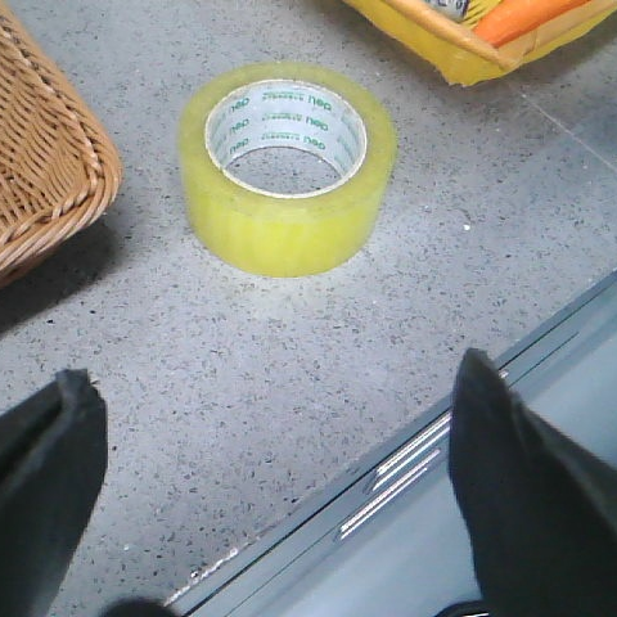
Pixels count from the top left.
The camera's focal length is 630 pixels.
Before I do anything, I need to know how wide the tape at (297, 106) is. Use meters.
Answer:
0.101 meters or so.
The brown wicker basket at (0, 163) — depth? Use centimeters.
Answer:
Close to 33.9 centimeters.
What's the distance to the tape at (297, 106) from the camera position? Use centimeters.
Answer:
The depth is 35.1 centimeters.
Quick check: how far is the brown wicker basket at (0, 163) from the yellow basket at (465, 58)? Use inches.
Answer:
My estimate is 10.3 inches.
